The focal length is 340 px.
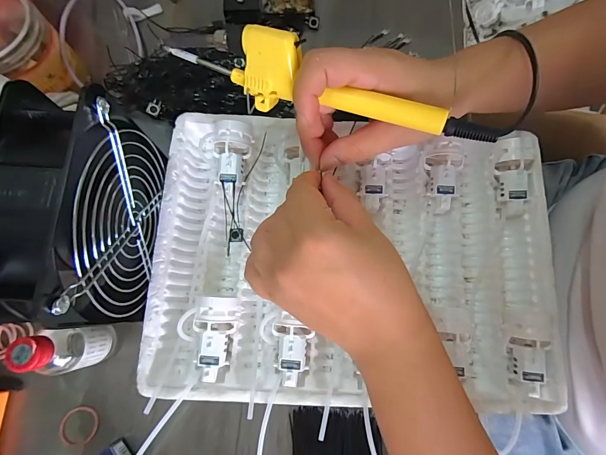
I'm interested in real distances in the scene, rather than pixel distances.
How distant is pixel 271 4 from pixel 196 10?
86 mm

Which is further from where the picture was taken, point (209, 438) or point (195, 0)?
point (195, 0)

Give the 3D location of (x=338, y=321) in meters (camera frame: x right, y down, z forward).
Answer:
(0.022, 0.058, 0.208)

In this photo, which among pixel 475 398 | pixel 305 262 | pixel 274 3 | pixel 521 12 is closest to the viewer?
pixel 305 262

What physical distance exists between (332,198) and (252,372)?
173 mm

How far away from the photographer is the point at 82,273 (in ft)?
0.665

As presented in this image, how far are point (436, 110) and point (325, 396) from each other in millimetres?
224

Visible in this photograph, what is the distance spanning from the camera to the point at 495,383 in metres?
0.290

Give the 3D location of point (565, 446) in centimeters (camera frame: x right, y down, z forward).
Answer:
(27.7, 23.1, 35.8)

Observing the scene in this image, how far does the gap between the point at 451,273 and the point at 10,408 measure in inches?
16.51

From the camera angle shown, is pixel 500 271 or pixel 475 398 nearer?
pixel 475 398

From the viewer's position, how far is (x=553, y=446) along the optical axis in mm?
360

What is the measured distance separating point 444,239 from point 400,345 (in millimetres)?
167

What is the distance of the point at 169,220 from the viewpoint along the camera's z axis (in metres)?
0.298

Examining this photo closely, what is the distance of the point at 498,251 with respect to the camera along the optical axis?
12.34 inches

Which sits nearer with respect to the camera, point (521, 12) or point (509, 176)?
point (509, 176)

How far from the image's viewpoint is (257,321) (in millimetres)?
314

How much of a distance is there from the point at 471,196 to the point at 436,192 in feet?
0.184

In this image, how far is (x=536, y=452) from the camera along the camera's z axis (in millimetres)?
363

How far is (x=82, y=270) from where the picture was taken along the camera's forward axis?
0.664 feet

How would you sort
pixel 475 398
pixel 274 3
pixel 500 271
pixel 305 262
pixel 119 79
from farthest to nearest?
pixel 274 3 → pixel 119 79 → pixel 500 271 → pixel 475 398 → pixel 305 262

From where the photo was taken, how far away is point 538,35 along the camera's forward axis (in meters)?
0.300

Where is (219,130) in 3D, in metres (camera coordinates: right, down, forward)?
(-0.074, -0.086, 0.300)
